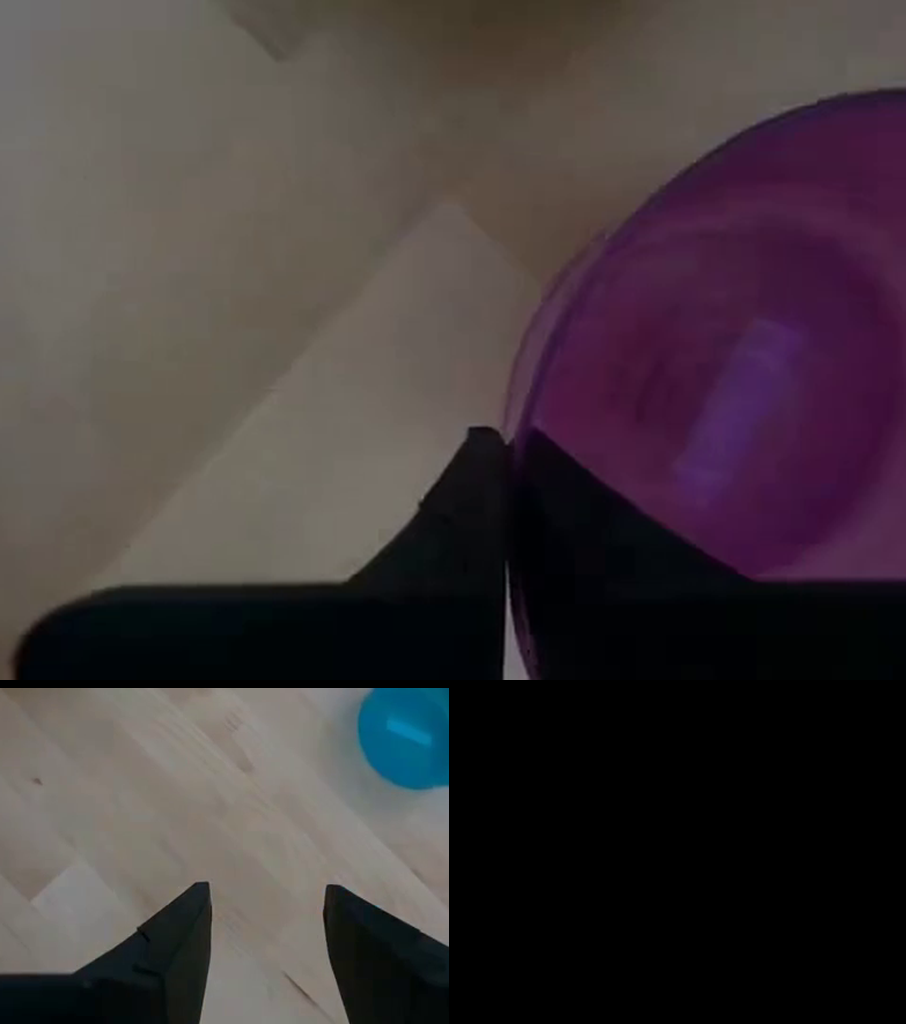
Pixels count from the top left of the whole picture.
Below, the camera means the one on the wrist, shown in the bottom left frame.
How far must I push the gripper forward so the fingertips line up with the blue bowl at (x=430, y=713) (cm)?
The blue bowl at (x=430, y=713) is 25.0 centimeters ahead.
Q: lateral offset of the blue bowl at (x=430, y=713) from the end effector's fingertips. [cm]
Roughly 16.9 centimeters right.
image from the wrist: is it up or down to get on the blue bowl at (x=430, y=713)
Up, as the camera sees it.
